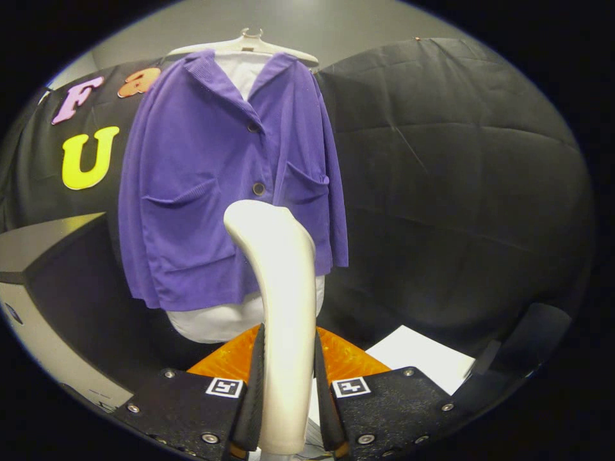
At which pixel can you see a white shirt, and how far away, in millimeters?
(218, 319), 330 millimeters

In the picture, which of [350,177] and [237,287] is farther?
[350,177]

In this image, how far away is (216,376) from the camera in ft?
0.224

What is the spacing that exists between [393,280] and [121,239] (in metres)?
0.838

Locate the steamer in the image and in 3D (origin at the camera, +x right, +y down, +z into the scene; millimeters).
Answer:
(275,307), at (-19, 54, 120)

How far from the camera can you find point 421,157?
583mm

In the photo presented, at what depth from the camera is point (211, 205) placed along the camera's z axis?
29.9cm

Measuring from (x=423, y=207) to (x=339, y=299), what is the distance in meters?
0.647

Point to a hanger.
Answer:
[246,45]

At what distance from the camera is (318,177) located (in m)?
0.367

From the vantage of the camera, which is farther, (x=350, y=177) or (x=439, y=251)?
(x=350, y=177)

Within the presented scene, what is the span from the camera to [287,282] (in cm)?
12.6

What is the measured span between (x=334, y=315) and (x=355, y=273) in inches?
12.95

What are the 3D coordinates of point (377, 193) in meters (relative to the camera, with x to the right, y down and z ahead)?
(0.264, -0.160, 0.756)

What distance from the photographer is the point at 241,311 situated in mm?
344

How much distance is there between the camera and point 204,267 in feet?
0.998

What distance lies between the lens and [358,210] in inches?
33.06

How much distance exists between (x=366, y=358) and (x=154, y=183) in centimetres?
34.8

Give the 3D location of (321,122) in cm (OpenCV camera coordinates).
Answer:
(3.3, -23.8, 35.4)

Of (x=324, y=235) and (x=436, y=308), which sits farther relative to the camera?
(x=436, y=308)

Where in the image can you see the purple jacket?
(206, 193)
